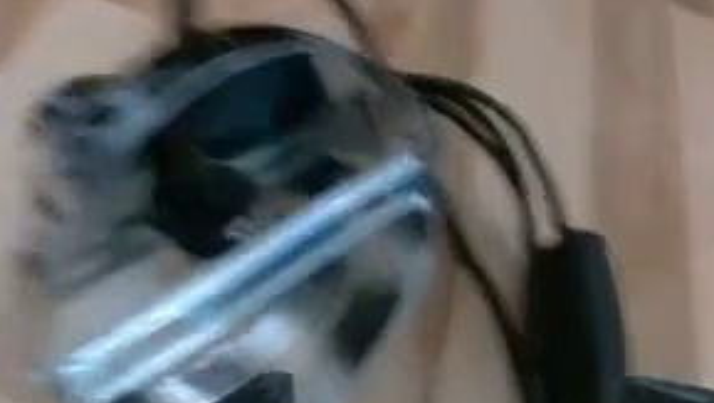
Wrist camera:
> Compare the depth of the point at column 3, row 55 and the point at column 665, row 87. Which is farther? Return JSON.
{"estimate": "point at column 665, row 87"}
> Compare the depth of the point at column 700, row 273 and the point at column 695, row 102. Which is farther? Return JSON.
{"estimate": "point at column 695, row 102"}
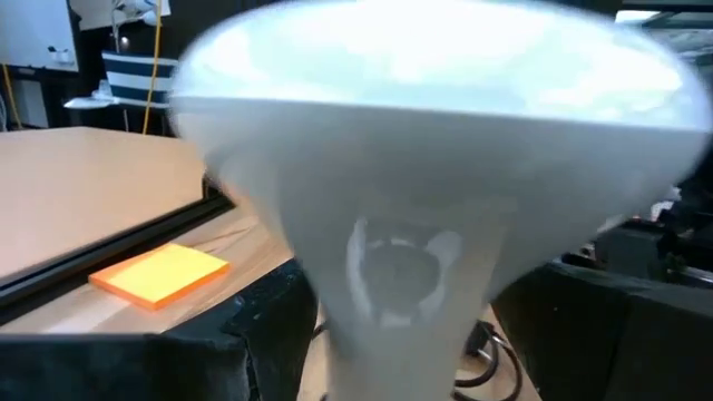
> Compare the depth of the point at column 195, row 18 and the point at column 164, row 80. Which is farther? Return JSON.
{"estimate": "point at column 195, row 18"}
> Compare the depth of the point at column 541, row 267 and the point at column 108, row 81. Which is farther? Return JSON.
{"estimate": "point at column 108, row 81"}
